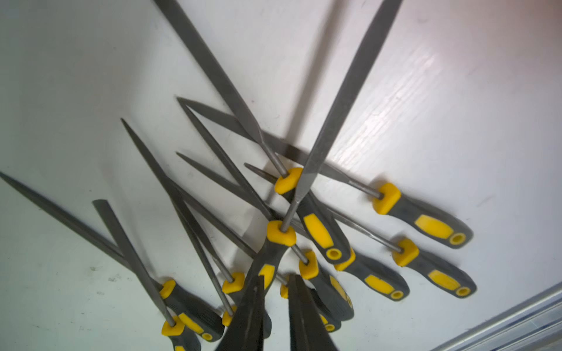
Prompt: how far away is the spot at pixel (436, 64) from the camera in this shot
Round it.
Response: 0.09 meters

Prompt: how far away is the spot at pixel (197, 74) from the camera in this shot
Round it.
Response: 0.09 meters

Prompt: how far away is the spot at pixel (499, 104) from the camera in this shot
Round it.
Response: 0.10 meters

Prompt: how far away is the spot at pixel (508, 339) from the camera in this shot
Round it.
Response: 0.19 meters

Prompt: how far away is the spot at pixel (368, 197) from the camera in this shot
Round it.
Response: 0.12 meters

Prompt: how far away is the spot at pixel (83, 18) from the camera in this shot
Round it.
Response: 0.08 meters

